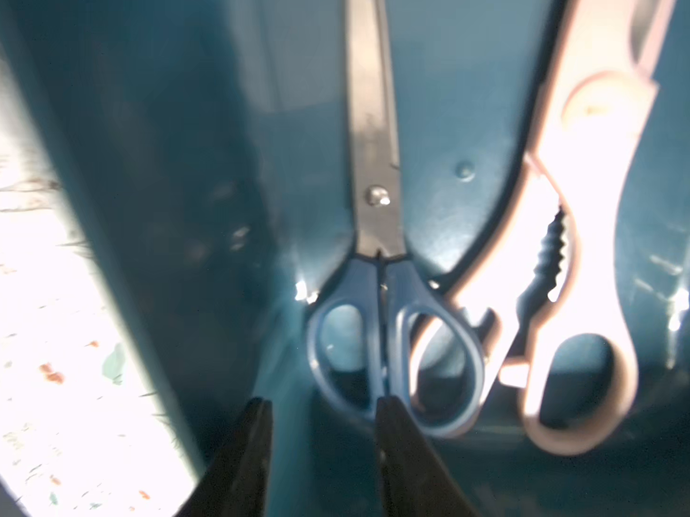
Operator question: how far should I jog the arm left/right and up/down to center on the dark-blue-handled scissors at (381, 285)?
A. right by 24 mm, then up by 16 mm
B. left by 24 mm, then up by 16 mm
A
Find the gripper displacement, left-right and up-down in the camera view, that aligns it with the cream-handled scissors at (599, 90).
A. right by 74 mm, then down by 81 mm
B. left by 74 mm, then up by 81 mm
C. right by 74 mm, then up by 81 mm
D. left by 74 mm, then down by 81 mm
C
How far ahead of your fingertips is the dark-blue-handled scissors at (381, 285), counting only the way the gripper faces?
A. 20 mm
B. 11 mm
C. 37 mm
D. 69 mm
C
What's the remaining forward stroke to the cream-handled scissors at (599, 90)?
A. 62 mm
B. 29 mm
B
